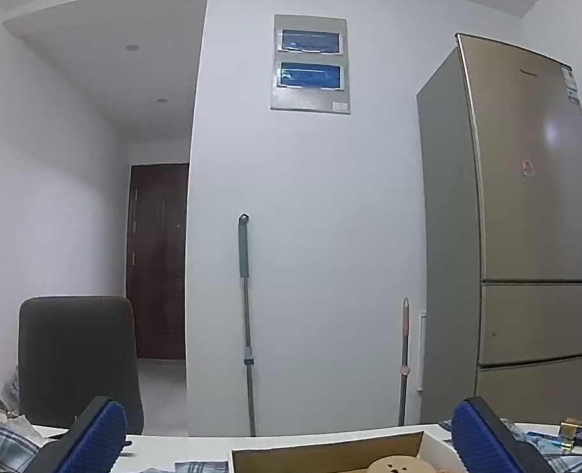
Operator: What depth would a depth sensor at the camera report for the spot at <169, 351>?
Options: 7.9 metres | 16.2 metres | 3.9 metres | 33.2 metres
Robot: 3.9 metres
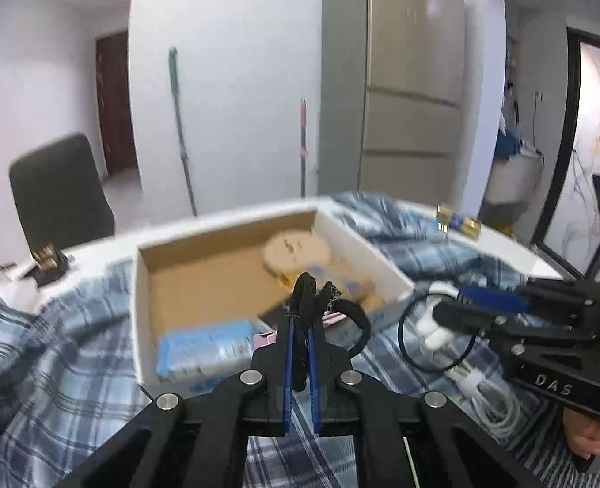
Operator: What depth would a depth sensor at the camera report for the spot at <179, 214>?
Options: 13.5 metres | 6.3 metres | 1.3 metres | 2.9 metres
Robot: 1.3 metres
